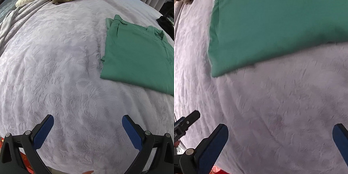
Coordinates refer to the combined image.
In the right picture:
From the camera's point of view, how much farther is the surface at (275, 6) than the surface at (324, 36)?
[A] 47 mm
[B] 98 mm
A
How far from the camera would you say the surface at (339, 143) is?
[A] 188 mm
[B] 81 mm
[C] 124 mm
B
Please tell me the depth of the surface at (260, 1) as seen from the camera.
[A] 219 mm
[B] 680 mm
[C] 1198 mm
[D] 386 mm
A
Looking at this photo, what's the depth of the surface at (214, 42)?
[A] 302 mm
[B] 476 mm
A
